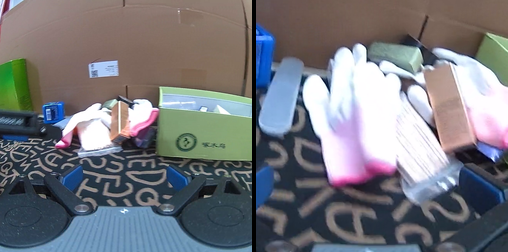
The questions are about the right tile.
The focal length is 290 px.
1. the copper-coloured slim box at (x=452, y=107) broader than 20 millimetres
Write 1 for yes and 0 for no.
1
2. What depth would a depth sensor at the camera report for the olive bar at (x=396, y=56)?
309 millimetres.
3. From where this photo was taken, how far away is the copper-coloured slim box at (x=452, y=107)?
263 millimetres.
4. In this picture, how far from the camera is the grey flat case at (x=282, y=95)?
266 millimetres.
